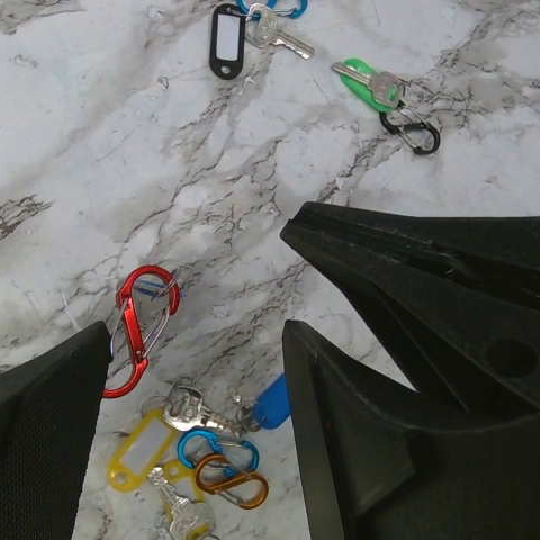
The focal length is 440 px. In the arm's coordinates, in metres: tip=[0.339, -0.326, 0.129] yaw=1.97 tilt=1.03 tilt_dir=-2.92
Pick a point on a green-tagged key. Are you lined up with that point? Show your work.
Green-tagged key: at (379, 89)
Where the gripper would land if lowered vertically: (148, 331)
Offset right in the image ≈ 0.158 m
Offset up in the image ≈ 0.169 m
Image right, in the arm's axes = (cos(yaw), sin(yaw)) = (cos(1.97), sin(1.97)) = (-0.389, 0.921)
Image up, in the arm's axes = (-sin(yaw), cos(yaw)) = (-0.921, -0.389)
Move = offset right · image right + offset up · image up = 0.158 · (-0.389, 0.921) + 0.169 · (-0.921, -0.389) = (-0.217, 0.080) m
Goal = tip + move = (0.339, -0.326) + (-0.217, 0.080) = (0.122, -0.246) m
Distance to move = √((-0.217)² + 0.080²) = 0.231 m
Lined up (within 0.02 m)? 0.231 ≥ 0.02, so no
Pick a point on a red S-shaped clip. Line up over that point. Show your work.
Red S-shaped clip: at (140, 345)
Where the gripper would land if lowered vertically: (148, 331)
Offset right in the image ≈ -0.018 m
Offset up in the image ≈ -0.006 m
Image right, in the arm's axes = (cos(yaw), sin(yaw)) = (cos(1.97), sin(1.97)) = (-0.389, 0.921)
Image up, in the arm's axes = (-sin(yaw), cos(yaw)) = (-0.921, -0.389)
Move = offset right · image right + offset up · image up = -0.018 · (-0.389, 0.921) + (-0.006) · (-0.921, -0.389) = (0.013, -0.014) m
Goal = tip + move = (0.339, -0.326) + (0.013, -0.014) = (0.352, -0.340) m
Distance to move = √(0.013² + (-0.014)²) = 0.019 m
Lined up already (within 0.02 m)? 0.019 < 0.02, so yes
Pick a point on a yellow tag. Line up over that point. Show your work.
Yellow tag: at (140, 455)
Where the gripper would land if lowered vertically: (148, 331)
Offset right in the image ≈ -0.005 m
Offset up in the image ≈ -0.068 m
Image right, in the arm's axes = (cos(yaw), sin(yaw)) = (cos(1.97), sin(1.97)) = (-0.389, 0.921)
Image up, in the arm's axes = (-sin(yaw), cos(yaw)) = (-0.921, -0.389)
Move = offset right · image right + offset up · image up = -0.005 · (-0.389, 0.921) + (-0.068) · (-0.921, -0.389) = (0.065, 0.022) m
Goal = tip + move = (0.339, -0.326) + (0.065, 0.022) = (0.404, -0.304) m
Distance to move = √(0.065² + 0.022²) = 0.069 m
Lined up already (within 0.02 m)? 0.069 ≥ 0.02, so no
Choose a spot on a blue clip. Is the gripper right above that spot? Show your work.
Blue clip: at (217, 443)
Where the gripper would land if lowered vertically: (148, 331)
Offset right in the image ≈ 0.041 m
Offset up in the image ≈ -0.065 m
Image right, in the arm's axes = (cos(yaw), sin(yaw)) = (cos(1.97), sin(1.97)) = (-0.389, 0.921)
Image up, in the arm's axes = (-sin(yaw), cos(yaw)) = (-0.921, -0.389)
Move = offset right · image right + offset up · image up = 0.041 · (-0.389, 0.921) + (-0.065) · (-0.921, -0.389) = (0.044, 0.063) m
Goal = tip + move = (0.339, -0.326) + (0.044, 0.063) = (0.383, -0.263) m
Distance to move = √(0.044² + 0.063²) = 0.077 m
Lined up (within 0.02 m)? 0.077 ≥ 0.02, so no
